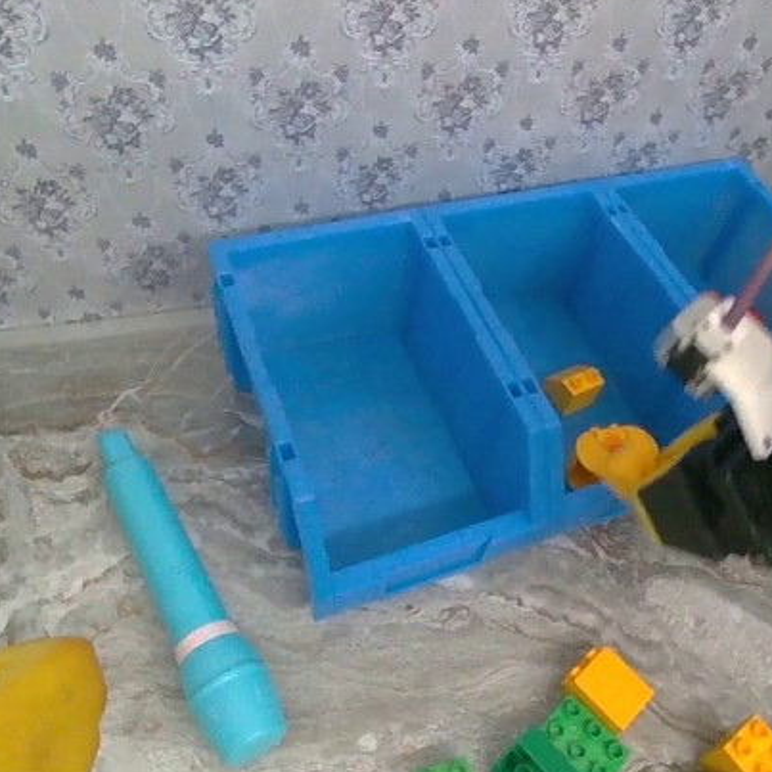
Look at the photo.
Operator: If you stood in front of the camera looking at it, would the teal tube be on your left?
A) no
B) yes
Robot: A
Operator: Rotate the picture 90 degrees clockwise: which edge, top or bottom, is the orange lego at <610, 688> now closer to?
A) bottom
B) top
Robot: A
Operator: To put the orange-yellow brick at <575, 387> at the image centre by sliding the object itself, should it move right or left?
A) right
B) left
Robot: B
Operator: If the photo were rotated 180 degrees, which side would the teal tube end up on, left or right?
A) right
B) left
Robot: A
